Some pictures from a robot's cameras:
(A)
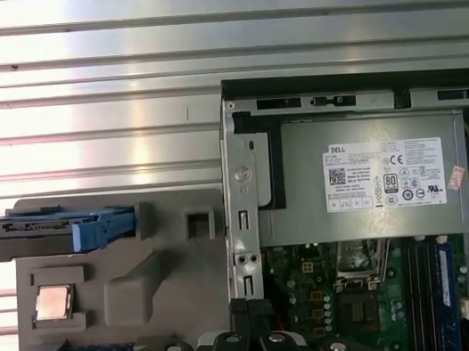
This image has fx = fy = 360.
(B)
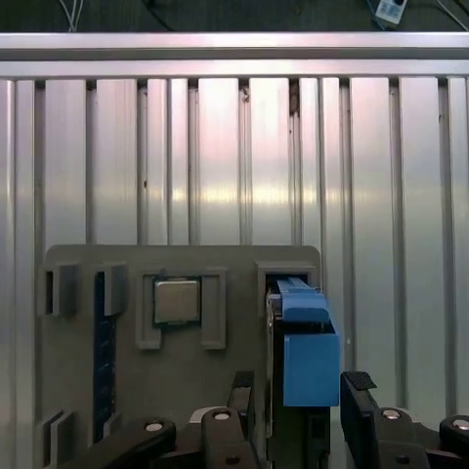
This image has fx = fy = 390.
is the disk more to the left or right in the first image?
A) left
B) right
A)
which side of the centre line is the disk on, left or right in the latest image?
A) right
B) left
A)
